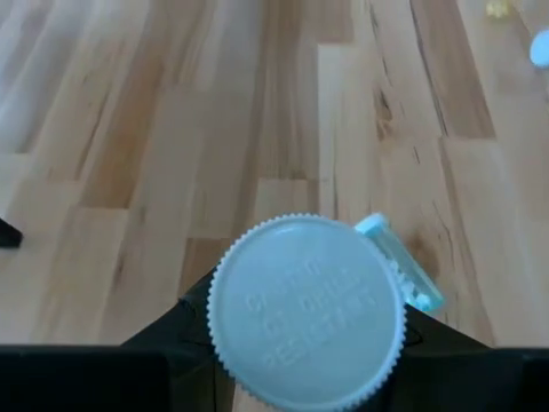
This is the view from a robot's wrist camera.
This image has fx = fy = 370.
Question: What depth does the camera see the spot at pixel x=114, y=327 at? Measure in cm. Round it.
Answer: 22 centimetres

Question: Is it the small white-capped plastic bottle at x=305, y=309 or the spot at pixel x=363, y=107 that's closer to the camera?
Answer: the small white-capped plastic bottle at x=305, y=309

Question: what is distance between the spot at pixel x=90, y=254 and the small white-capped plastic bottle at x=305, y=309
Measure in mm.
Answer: 217 millimetres

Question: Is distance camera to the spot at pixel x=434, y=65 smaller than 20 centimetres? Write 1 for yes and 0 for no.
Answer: 0

